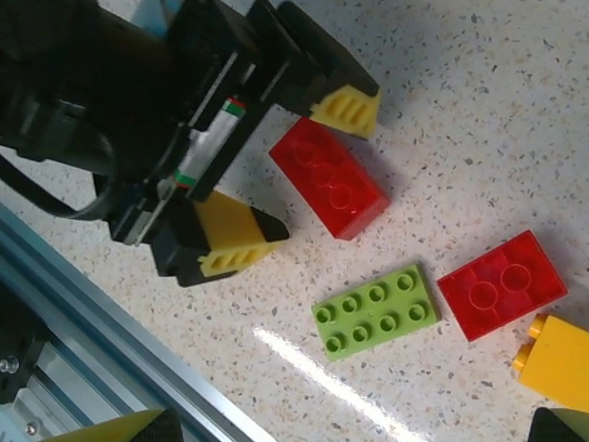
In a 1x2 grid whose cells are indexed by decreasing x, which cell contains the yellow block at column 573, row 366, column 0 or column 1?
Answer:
Column 0.
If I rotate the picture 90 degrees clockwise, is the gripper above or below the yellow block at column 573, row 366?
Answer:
Above.
